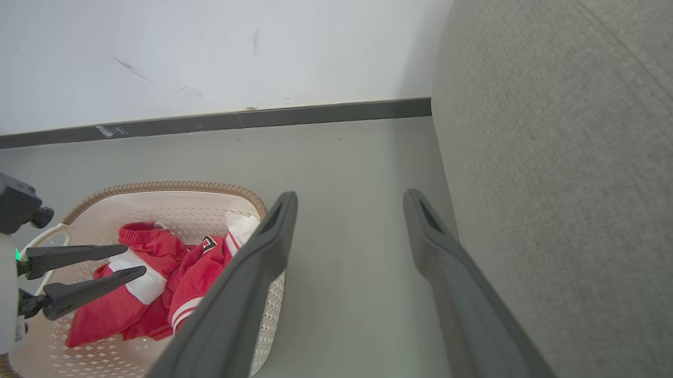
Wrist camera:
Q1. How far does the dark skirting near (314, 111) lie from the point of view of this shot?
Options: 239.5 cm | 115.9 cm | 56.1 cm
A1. 56.1 cm

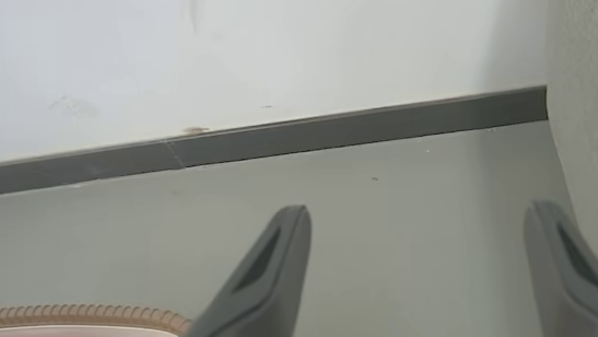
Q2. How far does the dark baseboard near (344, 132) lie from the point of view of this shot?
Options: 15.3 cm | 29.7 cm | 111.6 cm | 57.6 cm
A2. 57.6 cm

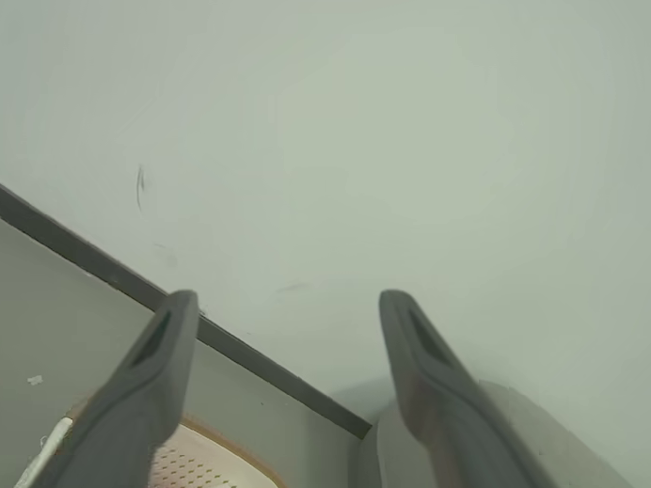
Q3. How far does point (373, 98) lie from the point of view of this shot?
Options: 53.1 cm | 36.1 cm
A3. 53.1 cm

